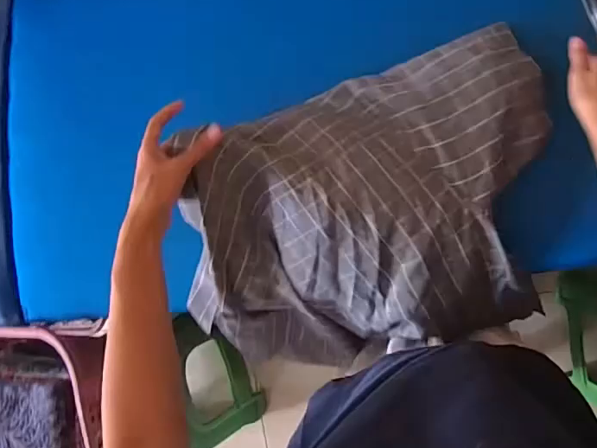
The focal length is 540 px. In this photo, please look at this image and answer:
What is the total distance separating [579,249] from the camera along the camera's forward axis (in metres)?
0.618

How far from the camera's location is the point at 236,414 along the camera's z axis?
1186mm

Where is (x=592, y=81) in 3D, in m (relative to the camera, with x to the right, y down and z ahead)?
(0.294, -0.147, 0.468)

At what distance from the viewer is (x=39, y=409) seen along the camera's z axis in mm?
722

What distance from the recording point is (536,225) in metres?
0.609

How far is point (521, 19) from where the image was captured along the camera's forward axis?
2.347ft

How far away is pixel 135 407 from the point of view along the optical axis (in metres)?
0.407

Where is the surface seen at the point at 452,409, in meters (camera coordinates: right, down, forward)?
(0.109, 0.135, 0.358)

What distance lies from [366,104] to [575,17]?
1.236 ft

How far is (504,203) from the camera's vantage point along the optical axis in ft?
1.979

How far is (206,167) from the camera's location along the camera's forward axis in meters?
0.575

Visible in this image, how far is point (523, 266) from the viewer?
0.614 meters

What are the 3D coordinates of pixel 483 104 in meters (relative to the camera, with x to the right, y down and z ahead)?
(0.206, -0.136, 0.565)

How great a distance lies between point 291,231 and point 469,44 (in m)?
0.307
